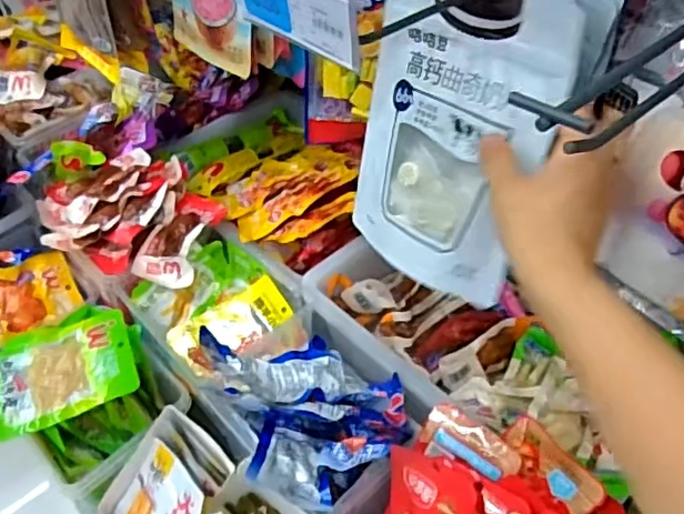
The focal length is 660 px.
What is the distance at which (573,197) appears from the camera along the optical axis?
0.397 metres

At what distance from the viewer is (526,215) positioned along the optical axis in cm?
39.8

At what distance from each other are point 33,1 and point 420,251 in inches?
44.65

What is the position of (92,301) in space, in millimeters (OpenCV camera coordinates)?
(-311, 55, 804)

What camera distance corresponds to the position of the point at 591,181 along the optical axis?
1.351 ft

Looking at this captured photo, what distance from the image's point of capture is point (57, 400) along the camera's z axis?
0.656 meters

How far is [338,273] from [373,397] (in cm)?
15.9

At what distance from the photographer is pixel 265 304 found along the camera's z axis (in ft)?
2.502

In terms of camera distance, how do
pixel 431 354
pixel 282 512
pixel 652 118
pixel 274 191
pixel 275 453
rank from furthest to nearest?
pixel 274 191, pixel 431 354, pixel 282 512, pixel 275 453, pixel 652 118

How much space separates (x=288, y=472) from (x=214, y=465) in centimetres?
10.8

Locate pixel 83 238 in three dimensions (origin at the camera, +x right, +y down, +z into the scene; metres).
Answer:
(-0.300, -0.022, 0.741)

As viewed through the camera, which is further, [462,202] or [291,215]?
[291,215]

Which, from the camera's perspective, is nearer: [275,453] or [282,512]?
[275,453]

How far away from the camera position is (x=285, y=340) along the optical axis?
2.459 ft

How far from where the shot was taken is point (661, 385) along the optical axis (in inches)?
12.01

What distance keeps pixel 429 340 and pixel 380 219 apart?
8.87 inches

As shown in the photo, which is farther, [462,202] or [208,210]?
[208,210]

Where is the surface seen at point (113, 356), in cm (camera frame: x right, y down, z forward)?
(-24.2, 10.6, 68.9)

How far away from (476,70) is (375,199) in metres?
0.143

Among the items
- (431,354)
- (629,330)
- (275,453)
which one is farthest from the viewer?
(431,354)

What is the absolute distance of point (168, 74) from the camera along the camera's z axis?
1.145 meters

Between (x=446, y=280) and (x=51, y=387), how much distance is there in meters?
0.416

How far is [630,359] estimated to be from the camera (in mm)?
319
